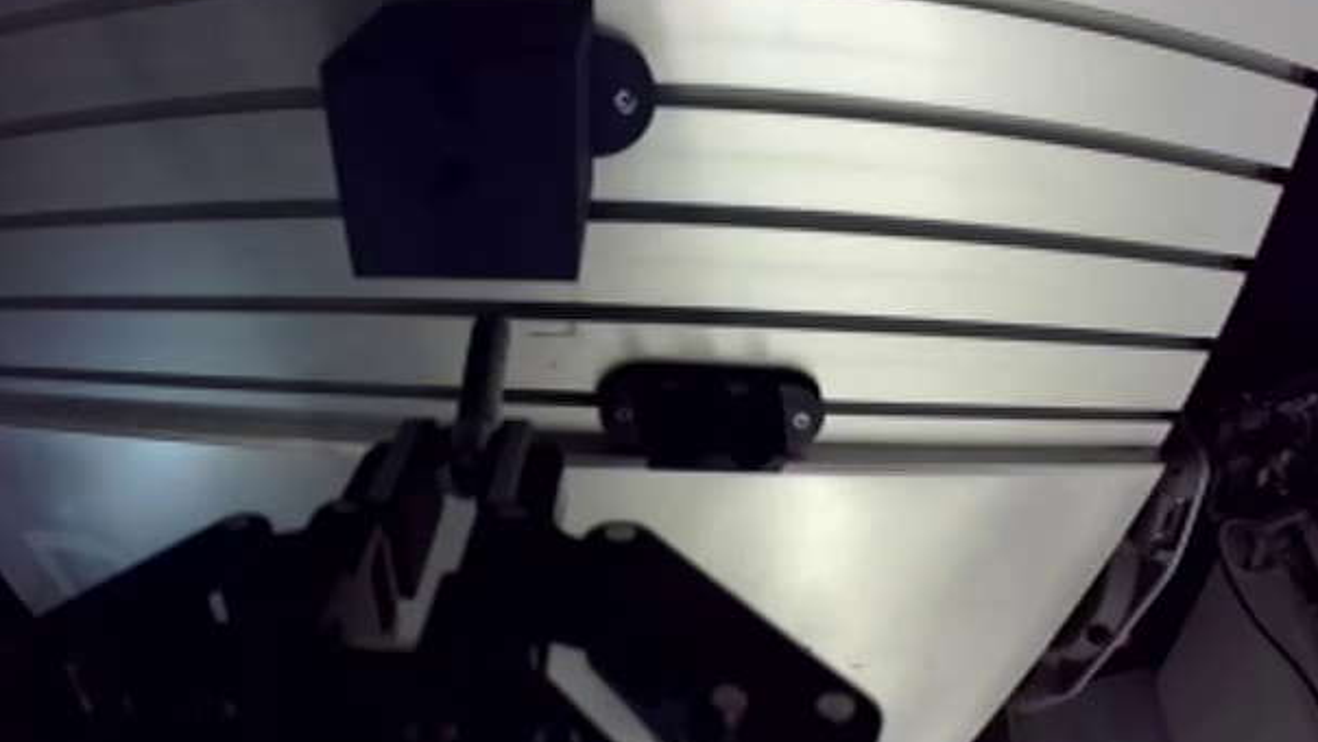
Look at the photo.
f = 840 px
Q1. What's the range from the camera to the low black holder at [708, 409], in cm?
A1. Close to 37.1 cm.

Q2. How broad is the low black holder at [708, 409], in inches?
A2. About 1.8 in across.

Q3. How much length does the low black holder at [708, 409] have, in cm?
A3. I make the low black holder at [708, 409] about 10.4 cm.

